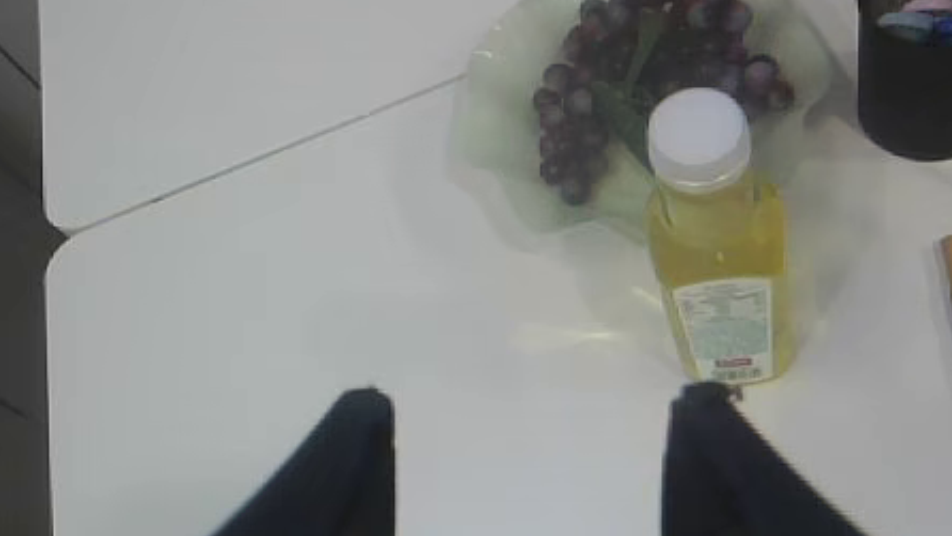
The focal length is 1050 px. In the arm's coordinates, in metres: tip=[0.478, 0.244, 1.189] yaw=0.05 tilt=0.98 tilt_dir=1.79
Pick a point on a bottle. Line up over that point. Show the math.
Bottle: pixel (716, 216)
Spot straight below the gripper: below the image
Gap right in the image ≈ 0.020 m
Gap up in the image ≈ 0.191 m
Image right, in the arm's axes = (cos(yaw), sin(yaw)) = (cos(0.05), sin(0.05)) = (0.999, 0.050)
Image up, in the arm's axes = (-sin(yaw), cos(yaw)) = (-0.050, 0.999)
Move = gap right × image right + gap up × image up = 0.020 × (0.999, 0.050) + 0.191 × (-0.050, 0.999) = (0.010, 0.192) m
Goal = tip + move = (0.478, 0.244) + (0.010, 0.192) = (0.488, 0.436) m
Distance to move = √(0.010² + 0.192²) = 0.192 m
Lined up before the move (within 0.02 m)? 0.192 ≥ 0.02, so no
